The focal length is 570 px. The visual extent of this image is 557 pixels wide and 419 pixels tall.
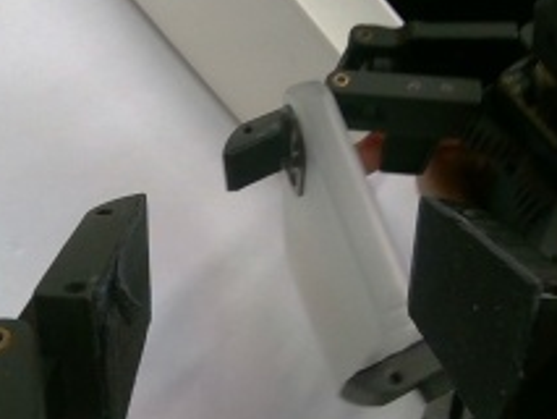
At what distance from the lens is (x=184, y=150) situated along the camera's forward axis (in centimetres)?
34.8

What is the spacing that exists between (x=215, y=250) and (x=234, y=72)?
0.386ft

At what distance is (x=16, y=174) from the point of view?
27.0 cm

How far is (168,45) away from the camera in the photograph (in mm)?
381

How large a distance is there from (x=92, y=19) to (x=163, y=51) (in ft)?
0.161

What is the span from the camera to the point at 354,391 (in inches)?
5.74

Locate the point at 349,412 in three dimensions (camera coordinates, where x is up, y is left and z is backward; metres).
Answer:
(-0.122, -0.042, -0.341)

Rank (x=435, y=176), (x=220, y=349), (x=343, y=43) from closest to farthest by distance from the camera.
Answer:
1. (x=435, y=176)
2. (x=220, y=349)
3. (x=343, y=43)

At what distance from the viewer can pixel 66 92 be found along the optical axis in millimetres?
311

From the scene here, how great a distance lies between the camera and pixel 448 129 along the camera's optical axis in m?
0.197

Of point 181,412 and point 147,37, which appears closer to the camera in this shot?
point 181,412

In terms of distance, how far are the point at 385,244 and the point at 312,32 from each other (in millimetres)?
226

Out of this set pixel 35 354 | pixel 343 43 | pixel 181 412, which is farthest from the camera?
pixel 343 43

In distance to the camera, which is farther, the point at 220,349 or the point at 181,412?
the point at 220,349

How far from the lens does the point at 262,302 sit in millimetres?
335

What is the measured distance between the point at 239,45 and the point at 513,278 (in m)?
0.306

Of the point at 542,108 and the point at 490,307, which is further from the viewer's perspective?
the point at 542,108

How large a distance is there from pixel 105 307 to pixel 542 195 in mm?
147

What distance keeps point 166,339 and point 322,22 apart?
25.8 centimetres

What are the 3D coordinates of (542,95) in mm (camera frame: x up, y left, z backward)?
(35, -81, -184)

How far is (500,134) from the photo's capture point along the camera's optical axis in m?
0.190

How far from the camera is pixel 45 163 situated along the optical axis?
0.927 feet

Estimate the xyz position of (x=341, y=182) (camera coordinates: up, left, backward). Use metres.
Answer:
(0.006, -0.014, -0.136)
